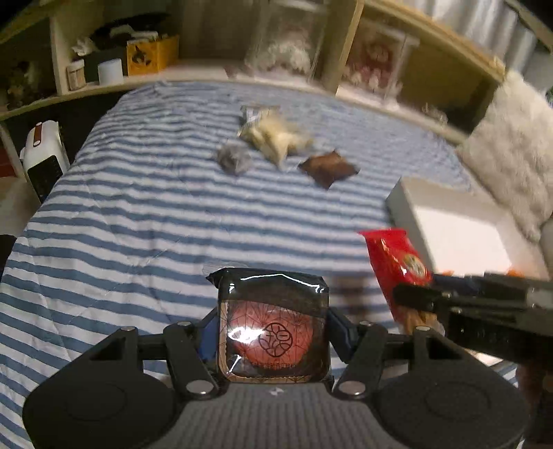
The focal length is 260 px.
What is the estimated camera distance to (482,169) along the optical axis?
493mm

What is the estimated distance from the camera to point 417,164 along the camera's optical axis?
1.413 feet

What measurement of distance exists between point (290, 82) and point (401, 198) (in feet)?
1.266

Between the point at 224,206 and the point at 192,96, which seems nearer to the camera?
the point at 224,206

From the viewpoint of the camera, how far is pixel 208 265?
237 millimetres

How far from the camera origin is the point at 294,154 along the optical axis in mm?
360

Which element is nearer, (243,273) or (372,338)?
(372,338)

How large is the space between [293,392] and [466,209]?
48.3cm

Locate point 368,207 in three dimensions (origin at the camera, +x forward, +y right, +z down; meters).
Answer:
(0.341, 0.130, -0.063)

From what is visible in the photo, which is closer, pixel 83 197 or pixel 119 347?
pixel 119 347

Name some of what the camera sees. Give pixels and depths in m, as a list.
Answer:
- striped bedspread (145,221): 0.243 m
- black-wrapped round cake (273,325): 0.129 m

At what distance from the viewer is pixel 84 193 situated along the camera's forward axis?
9.35 inches

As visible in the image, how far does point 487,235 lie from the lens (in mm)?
384

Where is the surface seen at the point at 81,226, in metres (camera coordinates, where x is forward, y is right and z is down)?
(0.213, -0.202, -0.027)

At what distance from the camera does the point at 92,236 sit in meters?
0.213

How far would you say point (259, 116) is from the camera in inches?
13.79

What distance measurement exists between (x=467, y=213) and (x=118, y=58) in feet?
2.803

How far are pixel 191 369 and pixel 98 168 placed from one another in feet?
1.022
